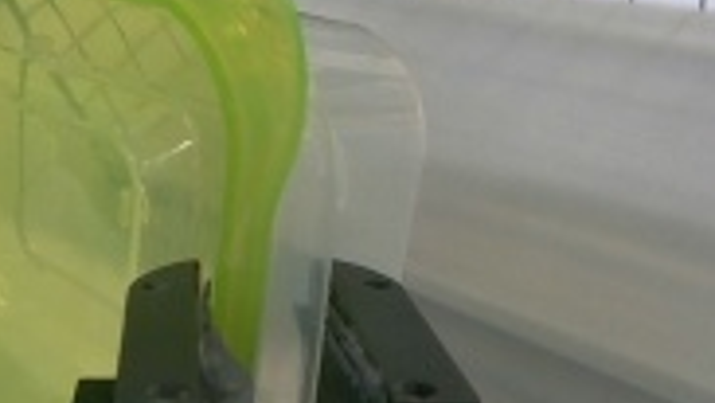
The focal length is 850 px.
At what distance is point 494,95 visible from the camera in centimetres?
35.3

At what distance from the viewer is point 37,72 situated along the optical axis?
159 mm

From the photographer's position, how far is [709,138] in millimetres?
315

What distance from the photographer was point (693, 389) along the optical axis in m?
0.255

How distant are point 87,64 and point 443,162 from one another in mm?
197

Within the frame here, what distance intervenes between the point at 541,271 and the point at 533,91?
0.286 feet

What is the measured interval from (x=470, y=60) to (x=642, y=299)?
13.5 centimetres

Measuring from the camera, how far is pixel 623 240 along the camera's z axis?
0.959ft

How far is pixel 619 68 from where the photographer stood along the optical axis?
13.71 inches

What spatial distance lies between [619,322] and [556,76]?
4.59 inches

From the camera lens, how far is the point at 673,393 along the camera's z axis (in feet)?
0.848

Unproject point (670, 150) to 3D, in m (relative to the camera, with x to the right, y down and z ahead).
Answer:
(0.103, -0.016, 0.315)

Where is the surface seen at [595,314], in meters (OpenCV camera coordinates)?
(0.071, 0.035, 0.275)

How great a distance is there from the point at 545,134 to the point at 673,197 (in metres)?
0.052

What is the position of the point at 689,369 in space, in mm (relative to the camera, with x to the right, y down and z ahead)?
(91, 48, 257)

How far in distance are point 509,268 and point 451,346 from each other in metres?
0.032

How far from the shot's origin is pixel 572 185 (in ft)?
1.027

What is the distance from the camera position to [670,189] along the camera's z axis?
30.3 centimetres
